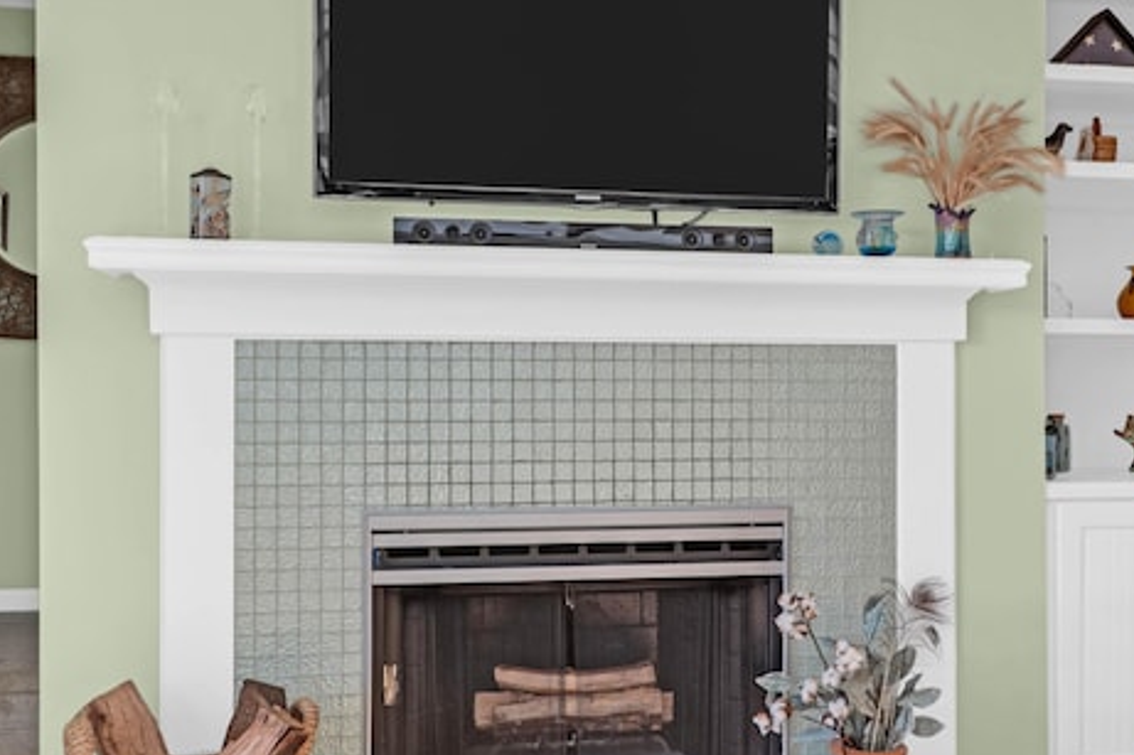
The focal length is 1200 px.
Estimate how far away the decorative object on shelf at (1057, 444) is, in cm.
354.3
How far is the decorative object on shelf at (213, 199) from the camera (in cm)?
271.7
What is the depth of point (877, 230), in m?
3.029
